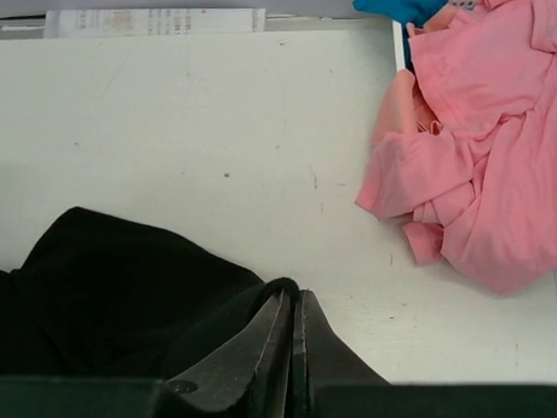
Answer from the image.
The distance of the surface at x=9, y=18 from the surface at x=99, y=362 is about 55.8 cm.
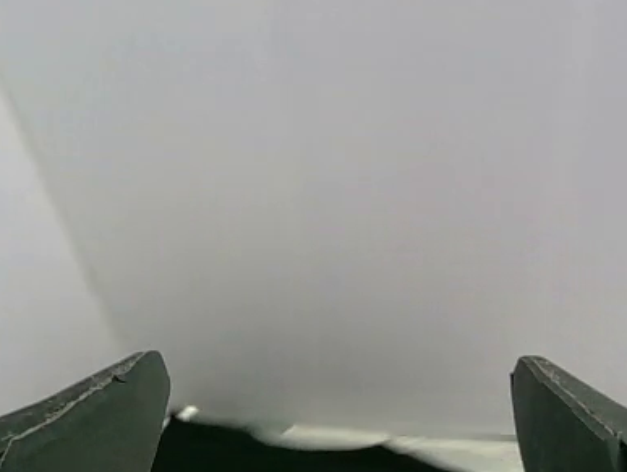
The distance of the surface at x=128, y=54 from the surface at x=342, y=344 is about 28.3 cm.
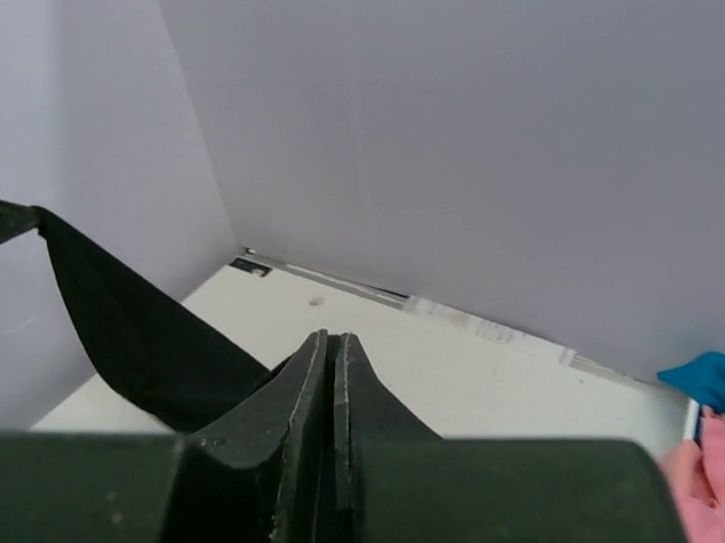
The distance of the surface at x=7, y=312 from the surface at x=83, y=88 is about 39.3 cm.
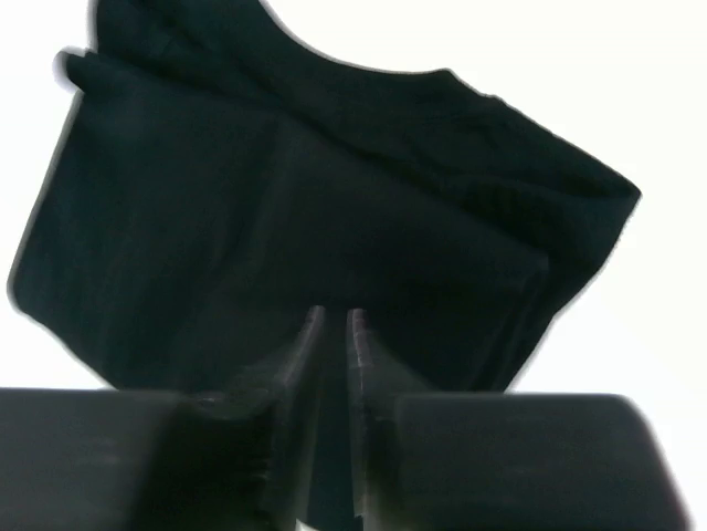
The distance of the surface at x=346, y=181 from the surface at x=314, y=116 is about 4.3 cm.
